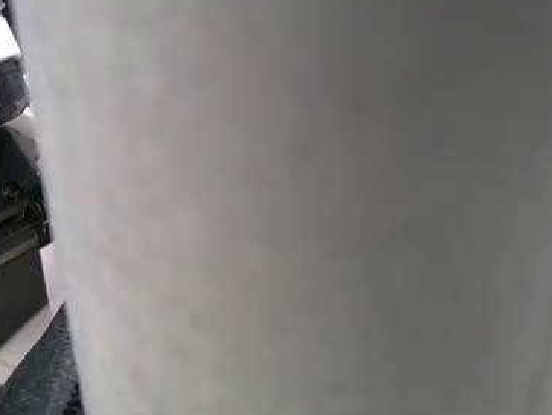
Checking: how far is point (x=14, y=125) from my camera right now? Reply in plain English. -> The estimated depth of point (x=14, y=125) from the camera is 0.231 meters.
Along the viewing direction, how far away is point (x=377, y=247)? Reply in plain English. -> Relative to the camera, point (x=377, y=247) sits at a depth of 0.047 meters.
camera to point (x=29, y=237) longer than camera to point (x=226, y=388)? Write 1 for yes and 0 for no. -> 1
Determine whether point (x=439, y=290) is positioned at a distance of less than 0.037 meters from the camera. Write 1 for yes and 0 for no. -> 0
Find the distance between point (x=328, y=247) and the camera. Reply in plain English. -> The camera is separated from point (x=328, y=247) by 0.048 meters.
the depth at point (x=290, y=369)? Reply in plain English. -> The camera is separated from point (x=290, y=369) by 0.053 meters.
